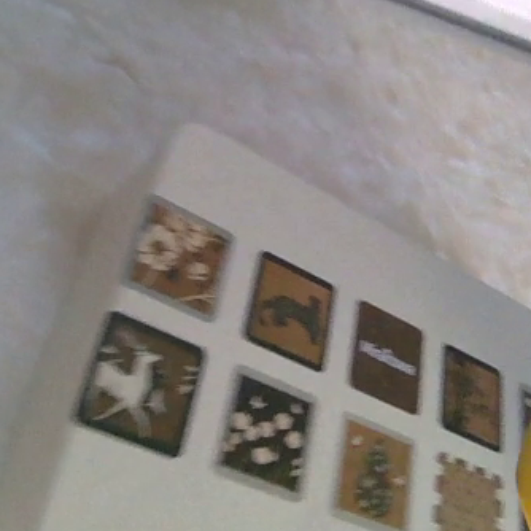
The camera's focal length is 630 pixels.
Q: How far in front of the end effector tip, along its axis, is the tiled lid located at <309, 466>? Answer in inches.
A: ~3.8 inches
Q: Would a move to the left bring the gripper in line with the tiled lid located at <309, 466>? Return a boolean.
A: false
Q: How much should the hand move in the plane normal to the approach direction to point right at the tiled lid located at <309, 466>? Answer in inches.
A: 1.5 inches right and 4.3 inches down
